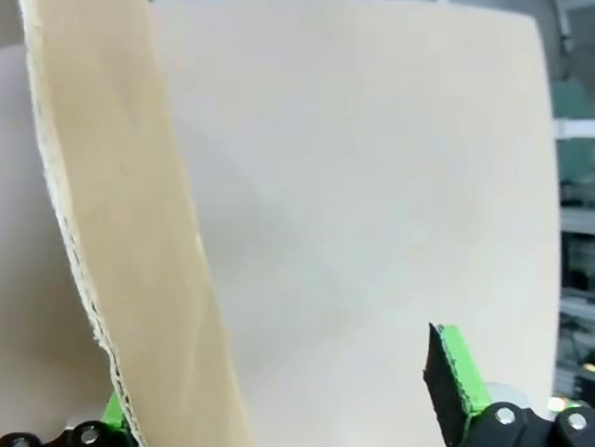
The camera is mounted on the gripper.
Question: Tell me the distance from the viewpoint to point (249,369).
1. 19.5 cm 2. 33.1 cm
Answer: 2

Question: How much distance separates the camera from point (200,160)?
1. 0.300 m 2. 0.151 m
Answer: 1

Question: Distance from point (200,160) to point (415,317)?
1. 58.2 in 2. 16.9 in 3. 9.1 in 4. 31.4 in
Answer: 3

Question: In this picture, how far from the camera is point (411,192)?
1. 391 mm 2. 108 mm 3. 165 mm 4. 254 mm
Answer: 1

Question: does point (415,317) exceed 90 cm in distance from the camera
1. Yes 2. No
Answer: 2

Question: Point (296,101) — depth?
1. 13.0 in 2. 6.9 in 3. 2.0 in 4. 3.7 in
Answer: 1

